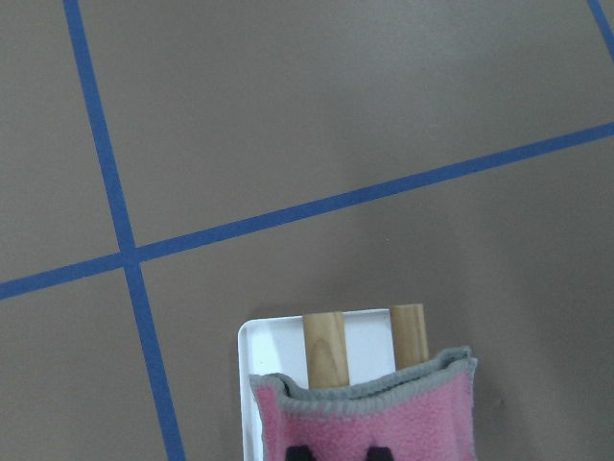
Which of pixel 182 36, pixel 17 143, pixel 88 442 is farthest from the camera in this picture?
pixel 182 36

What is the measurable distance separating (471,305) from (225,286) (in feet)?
0.544

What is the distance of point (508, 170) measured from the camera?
12.86 inches

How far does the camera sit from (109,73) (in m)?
0.309

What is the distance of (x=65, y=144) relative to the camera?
0.296m

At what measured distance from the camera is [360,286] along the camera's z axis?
29.9 cm

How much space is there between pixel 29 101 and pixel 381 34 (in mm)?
254

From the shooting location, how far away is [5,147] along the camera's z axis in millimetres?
292

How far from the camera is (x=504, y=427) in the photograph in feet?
0.954

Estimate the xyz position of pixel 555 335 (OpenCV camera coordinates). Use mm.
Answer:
(171, 70, 306)

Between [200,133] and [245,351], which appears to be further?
[200,133]

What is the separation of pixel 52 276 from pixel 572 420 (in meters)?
0.351

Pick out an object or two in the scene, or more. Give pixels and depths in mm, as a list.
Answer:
- cloth [423, 413]: 169 mm

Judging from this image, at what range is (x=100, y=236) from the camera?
0.943 ft

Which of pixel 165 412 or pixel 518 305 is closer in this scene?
pixel 165 412

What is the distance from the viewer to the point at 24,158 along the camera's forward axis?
0.957 feet

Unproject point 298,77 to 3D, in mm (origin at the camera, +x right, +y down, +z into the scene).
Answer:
(-6, -113, 323)

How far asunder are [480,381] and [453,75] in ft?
0.726
